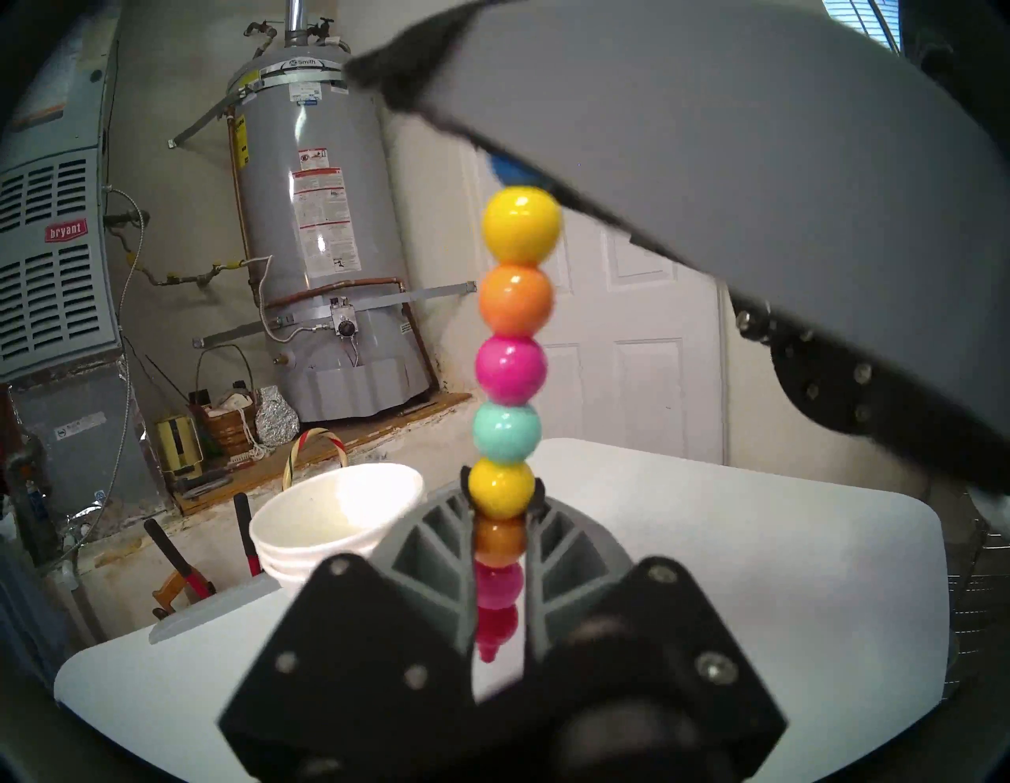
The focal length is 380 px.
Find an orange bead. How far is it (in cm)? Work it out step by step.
Pixel: (517, 295)
Opposite edges: (515, 336), (517, 265)
Apparent span = √((517 - 515)² + (336 - 265)²) = 71 px
True span ≈ 1.5 cm
Distance = focal length · true span / apparent span = 380 · 1.5 / 71 = 8.0 cm
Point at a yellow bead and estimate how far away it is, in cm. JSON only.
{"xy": [520, 216], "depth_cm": 7.4}
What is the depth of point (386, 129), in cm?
159.7
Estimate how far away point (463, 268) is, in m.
1.548
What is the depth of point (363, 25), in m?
1.519
